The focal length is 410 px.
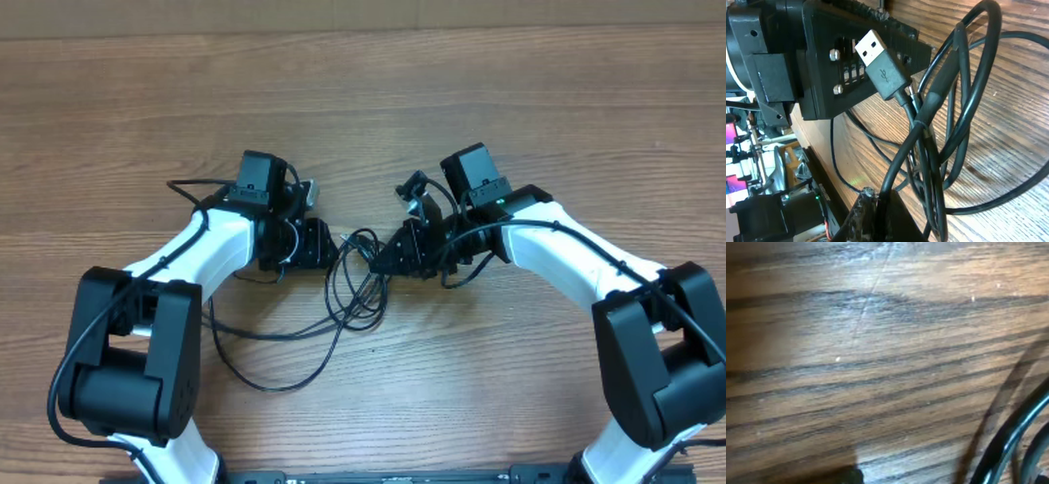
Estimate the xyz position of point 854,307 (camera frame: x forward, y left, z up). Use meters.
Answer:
(0.087, 0.007, 0.012)

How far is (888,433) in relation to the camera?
99 millimetres

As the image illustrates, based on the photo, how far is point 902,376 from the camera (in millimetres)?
95

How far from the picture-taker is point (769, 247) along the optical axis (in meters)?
0.08

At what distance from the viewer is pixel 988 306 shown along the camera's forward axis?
0.320 ft

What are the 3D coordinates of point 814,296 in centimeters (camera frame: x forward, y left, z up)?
(8.4, 1.4, 1.3)

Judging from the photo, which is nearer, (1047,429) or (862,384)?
(862,384)

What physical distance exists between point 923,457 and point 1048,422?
0.04 meters

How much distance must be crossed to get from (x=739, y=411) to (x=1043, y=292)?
0.253ft

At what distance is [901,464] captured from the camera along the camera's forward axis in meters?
0.10

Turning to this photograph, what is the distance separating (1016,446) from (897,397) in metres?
0.04

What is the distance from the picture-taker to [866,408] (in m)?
0.10

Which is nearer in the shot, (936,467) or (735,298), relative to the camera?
(735,298)

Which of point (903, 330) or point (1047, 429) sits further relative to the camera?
point (1047, 429)

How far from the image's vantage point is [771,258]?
80 millimetres

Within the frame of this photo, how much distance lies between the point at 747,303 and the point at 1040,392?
0.250 ft

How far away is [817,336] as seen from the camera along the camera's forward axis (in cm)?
8.7

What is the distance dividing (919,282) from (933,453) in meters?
0.04

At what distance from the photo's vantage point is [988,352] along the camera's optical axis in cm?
10.1

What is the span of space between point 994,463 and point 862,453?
3.7cm

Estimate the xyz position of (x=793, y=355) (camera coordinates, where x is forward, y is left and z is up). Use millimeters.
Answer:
(86, 19, 1)
